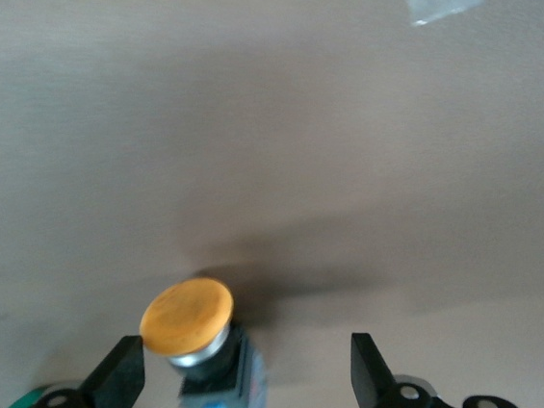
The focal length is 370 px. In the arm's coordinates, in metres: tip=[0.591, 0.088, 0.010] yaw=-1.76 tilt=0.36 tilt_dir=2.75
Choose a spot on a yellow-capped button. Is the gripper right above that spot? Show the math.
Yellow-capped button: pixel (183, 319)
Where the gripper would land: (254, 310)
Error right in the picture ~ -0.026 m
Error up in the picture ~ 0.018 m, ignoring height (the point only appears below the landing spot because of the viewpoint)
Picture right, in the arm's axes = (cos(yaw), sin(yaw)) = (cos(-1.76), sin(-1.76)) = (-0.188, -0.982)
Picture up, in the arm's axes = (-sin(yaw), cos(yaw)) = (0.982, -0.188)
Move = error right * picture right + error up * picture up = -0.026 * (-0.188, -0.982) + 0.018 * (0.982, -0.188) = (0.023, 0.022) m
Target = tip + move = (0.591, 0.088) + (0.023, 0.022) = (0.614, 0.110) m
Distance to move = sqrt(0.023**2 + 0.022**2) = 0.032 m
Lined up (within 0.02 m)? 0.032 >= 0.02, so no
